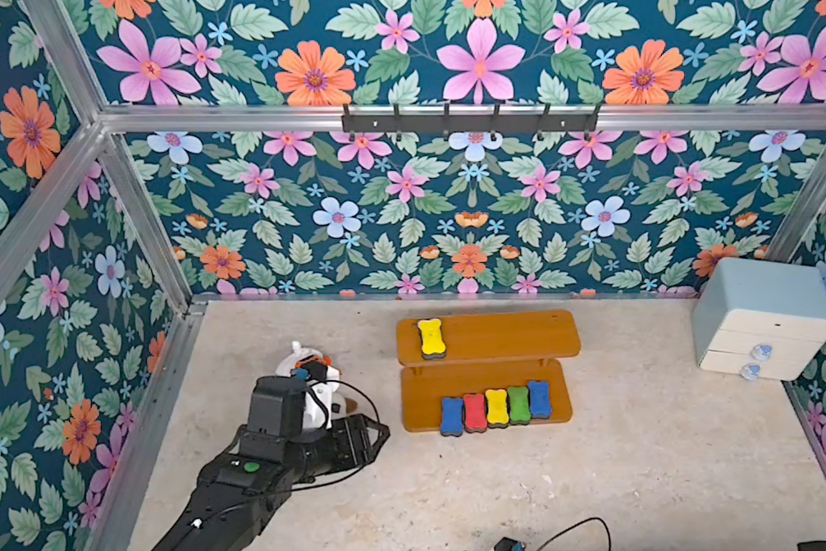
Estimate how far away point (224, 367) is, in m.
1.13
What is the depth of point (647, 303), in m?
1.24
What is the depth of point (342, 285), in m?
1.25
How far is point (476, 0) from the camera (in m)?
0.83
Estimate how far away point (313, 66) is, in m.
0.90
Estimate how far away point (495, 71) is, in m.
0.91
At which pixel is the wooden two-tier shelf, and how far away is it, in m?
(508, 371), 1.091 m
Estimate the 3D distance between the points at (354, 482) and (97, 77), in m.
0.74
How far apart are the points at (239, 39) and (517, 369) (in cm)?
69.0
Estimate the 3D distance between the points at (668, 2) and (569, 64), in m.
0.15
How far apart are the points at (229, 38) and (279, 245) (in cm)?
39.0
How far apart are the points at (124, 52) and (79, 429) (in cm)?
57.7
